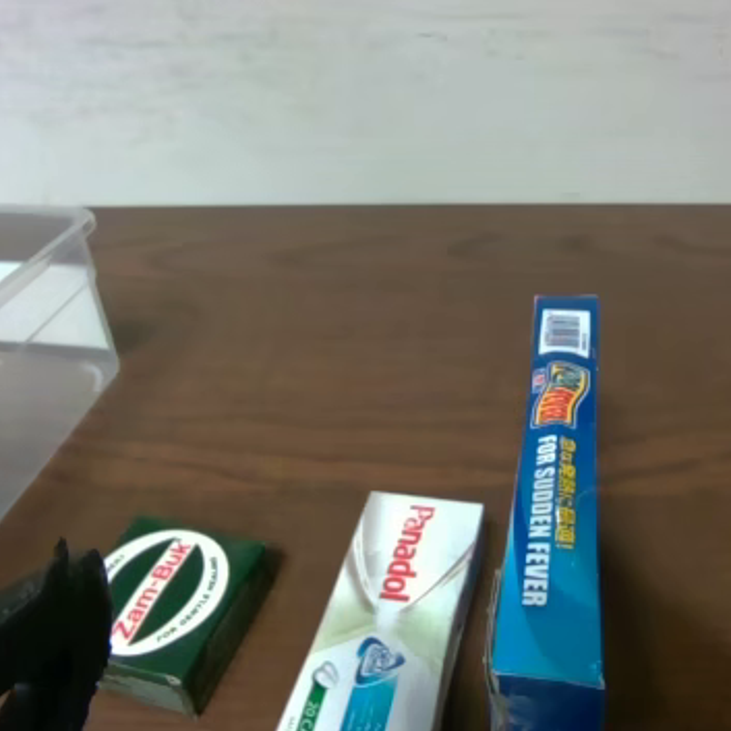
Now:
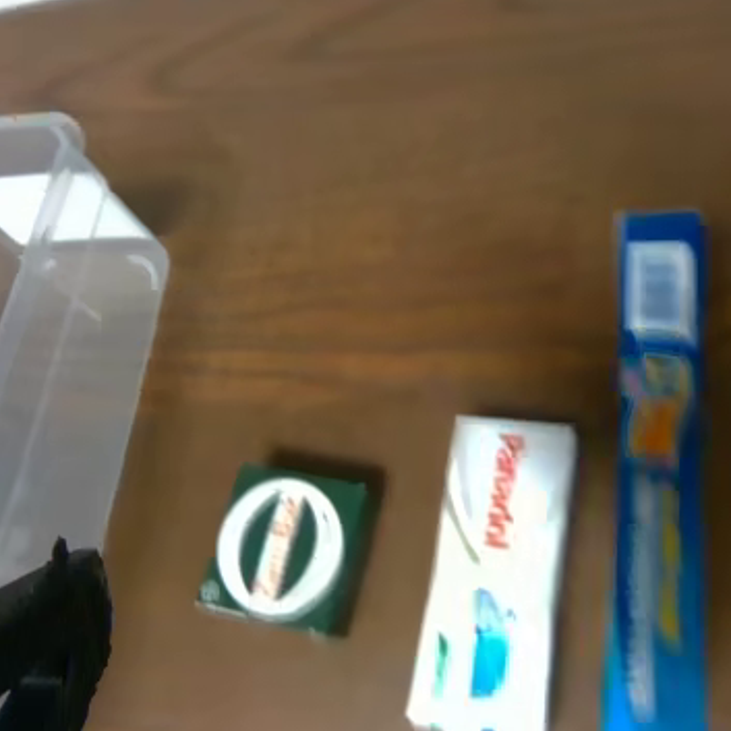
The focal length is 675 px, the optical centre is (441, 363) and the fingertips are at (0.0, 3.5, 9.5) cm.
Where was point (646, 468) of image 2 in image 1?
[547, 429]
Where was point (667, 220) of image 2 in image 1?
[571, 301]
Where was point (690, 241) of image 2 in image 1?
[590, 311]
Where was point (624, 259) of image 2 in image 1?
[535, 317]
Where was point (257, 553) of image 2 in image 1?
[128, 594]
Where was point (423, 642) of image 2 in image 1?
[293, 698]
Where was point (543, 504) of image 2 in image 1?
[448, 562]
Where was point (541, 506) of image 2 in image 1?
[445, 564]
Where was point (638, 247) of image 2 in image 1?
[548, 311]
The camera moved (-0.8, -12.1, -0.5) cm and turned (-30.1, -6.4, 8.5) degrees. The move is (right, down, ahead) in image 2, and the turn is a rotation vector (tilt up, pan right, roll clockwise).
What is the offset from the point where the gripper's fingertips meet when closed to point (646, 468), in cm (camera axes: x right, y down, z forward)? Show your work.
Same point in image 1: (547, 429)
Lens distortion: small
Corrected for the turn = (547, 429) rotated by (30.1, 6.4, -8.5) degrees = (623, 27)
Shift in y = 27 − 468 = -441 px
Pixels from centre = 27 − 363 = -336 px
Depth = (focal length × move down − pixels from centre × move ahead) ÷ shift = (675 × (-12.1) − (-336) × (-0.5)) ÷ (-441) = (-8167.5 − 168) ÷ (-441) = -8335.5 ÷ (-441) = 18.9 cm
Right of the camera = (x − centre x) × depth ÷ focal length = (646 − 441) × 18.9 ÷ 675 = 5.7 cm
Down from the camera = (y − centre y) × depth ÷ focal length = (468 − 363) × 18.9 ÷ 675 = 2.9 cm
From the fingertips = (right, down, depth) − fingertips = (5.7, 2.9, 18.9) − (0.0, 3.5, 9.5) = (5.7, -0.6, 9.4) cm
If I closed now, would that point be between the fingertips? no
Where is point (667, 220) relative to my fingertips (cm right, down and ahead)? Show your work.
Same point in image 1: (571, 301)
Lens distortion: small
Corrected for the turn = (571, 301) rotated by (30.1, 6.4, -8.5) degrees = (649, -158)
Shift in y = -158 − 220 = -378 px
Pixels from centre = -158 − 363 = -521 px
Depth = (focal length × move down − pixels from centre × move ahead) ÷ shift = (675 × (-12.1) − (-521) × (-0.5)) ÷ (-378) = (-8167.5 − 260.5) ÷ (-378) = -8428 ÷ (-378) = 22.3 cm
Right of the camera = (x − centre x) × depth ÷ focal length = (667 − 441) × 22.3 ÷ 675 = 7.5 cm
Down from the camera = (y − centre y) × depth ÷ focal length = (220 − 363) × 22.3 ÷ 675 = -4.7 cm
From the fingertips = (right, down, depth) − fingertips = (7.5, -4.7, 22.3) − (0.0, 3.5, 9.5) = (7.5, -8.2, 12.8) cm
If I closed now, would that point be between the fingertips? no
